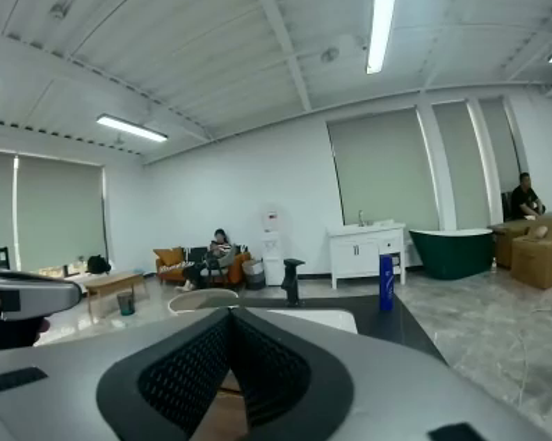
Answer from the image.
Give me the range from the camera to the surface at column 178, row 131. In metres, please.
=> approx. 3.273 m
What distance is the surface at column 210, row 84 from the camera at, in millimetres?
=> approx. 2215 mm
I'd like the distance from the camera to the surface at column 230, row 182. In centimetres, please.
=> approx. 367.5 cm
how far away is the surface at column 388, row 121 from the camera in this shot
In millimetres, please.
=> approx. 3066 mm
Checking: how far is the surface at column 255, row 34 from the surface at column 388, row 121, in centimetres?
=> approx. 248.2 cm
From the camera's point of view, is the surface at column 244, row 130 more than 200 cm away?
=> yes
